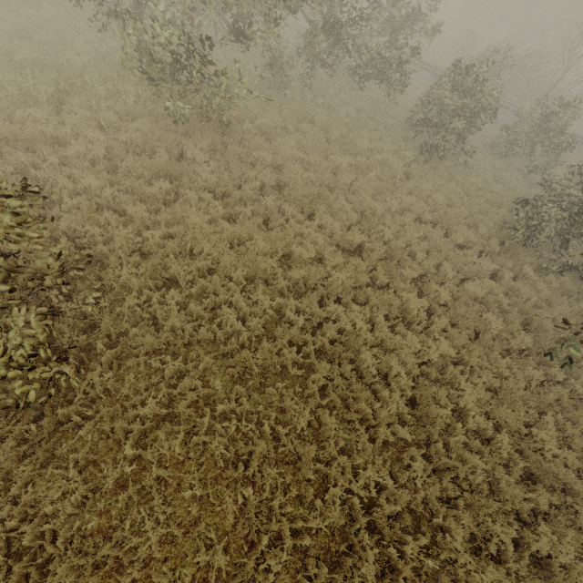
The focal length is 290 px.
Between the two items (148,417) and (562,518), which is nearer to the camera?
(148,417)

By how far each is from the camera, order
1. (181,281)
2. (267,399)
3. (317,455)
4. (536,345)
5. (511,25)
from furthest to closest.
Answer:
1. (511,25)
2. (536,345)
3. (181,281)
4. (267,399)
5. (317,455)

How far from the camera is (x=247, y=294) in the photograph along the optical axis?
22.5 feet

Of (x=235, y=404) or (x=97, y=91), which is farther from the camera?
(x=97, y=91)

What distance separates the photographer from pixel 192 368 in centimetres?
577

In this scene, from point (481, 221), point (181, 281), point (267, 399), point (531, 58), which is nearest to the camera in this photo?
point (267, 399)

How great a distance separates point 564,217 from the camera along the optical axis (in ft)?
32.3

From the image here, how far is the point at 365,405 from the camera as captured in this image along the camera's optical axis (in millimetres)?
5949

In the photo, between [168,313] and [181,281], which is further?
[181,281]

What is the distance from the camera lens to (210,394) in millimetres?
5590

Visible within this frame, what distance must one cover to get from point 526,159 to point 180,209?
1834cm

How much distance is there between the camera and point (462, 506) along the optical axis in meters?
5.44

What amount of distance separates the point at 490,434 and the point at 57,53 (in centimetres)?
1731

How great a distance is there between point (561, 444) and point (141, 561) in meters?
8.56

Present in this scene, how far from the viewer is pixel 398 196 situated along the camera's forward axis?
1052 centimetres

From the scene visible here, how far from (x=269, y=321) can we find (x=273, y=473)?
309 cm

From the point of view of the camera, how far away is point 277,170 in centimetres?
1036

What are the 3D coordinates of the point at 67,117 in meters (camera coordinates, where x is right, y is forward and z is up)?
(-6.49, 8.46, 5.04)

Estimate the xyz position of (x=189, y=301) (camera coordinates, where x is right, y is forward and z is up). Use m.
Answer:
(-2.29, 6.57, -0.24)

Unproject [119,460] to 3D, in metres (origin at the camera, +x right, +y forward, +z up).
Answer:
(-2.75, 4.68, -2.71)

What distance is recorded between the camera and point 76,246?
21.7 ft

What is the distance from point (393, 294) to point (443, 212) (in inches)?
217

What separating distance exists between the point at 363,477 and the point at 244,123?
11715mm
